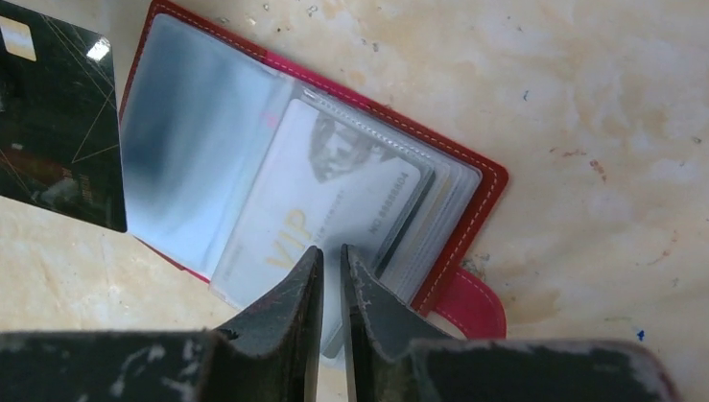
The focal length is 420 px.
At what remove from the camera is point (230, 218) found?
0.551 ft

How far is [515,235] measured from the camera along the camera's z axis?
0.154 metres

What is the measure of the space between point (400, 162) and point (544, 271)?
0.068m

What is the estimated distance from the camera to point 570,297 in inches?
6.04

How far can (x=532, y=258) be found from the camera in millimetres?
154

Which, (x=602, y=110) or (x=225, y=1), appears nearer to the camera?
(x=602, y=110)

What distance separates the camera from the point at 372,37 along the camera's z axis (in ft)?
0.497

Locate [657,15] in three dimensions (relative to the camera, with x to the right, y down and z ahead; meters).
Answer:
(0.094, -0.058, 0.129)

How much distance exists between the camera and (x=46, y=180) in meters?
0.147

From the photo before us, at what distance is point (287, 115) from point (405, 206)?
53 millimetres

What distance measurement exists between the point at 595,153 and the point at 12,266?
29.1cm

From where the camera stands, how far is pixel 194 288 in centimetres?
19.7

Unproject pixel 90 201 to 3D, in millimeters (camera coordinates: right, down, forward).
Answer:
(-99, 0, 152)

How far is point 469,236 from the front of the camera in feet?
0.509

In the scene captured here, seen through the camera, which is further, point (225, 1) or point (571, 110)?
point (225, 1)

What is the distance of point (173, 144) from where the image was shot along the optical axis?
169mm

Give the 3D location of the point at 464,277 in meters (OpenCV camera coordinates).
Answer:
(0.042, 0.029, 0.161)

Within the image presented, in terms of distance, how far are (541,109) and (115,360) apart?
14.5 centimetres

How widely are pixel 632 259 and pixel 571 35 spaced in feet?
0.261

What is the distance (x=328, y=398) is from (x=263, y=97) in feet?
0.447

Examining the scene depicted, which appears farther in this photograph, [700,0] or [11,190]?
[11,190]
